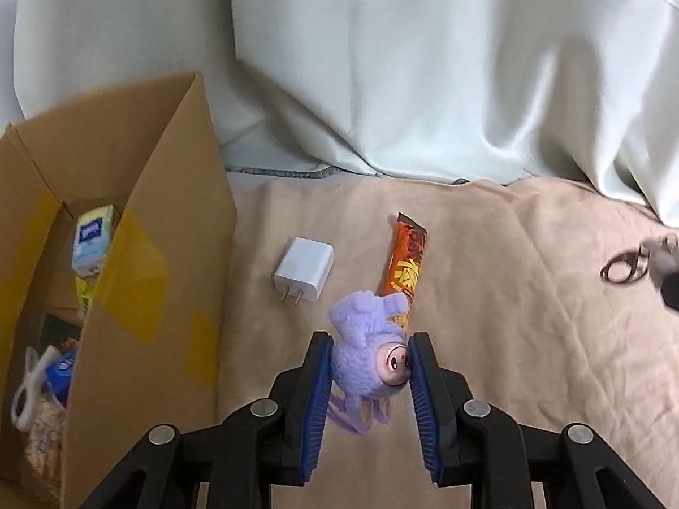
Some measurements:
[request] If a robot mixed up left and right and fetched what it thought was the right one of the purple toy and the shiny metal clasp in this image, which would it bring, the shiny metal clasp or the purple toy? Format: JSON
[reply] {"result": "the purple toy"}
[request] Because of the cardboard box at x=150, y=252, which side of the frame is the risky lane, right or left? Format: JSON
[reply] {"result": "left"}
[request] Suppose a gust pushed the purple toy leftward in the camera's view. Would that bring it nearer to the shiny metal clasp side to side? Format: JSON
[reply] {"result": "no"}
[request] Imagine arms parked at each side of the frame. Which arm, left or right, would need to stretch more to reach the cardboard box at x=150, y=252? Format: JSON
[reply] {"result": "right"}
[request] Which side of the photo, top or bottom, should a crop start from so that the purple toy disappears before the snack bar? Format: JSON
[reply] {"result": "bottom"}
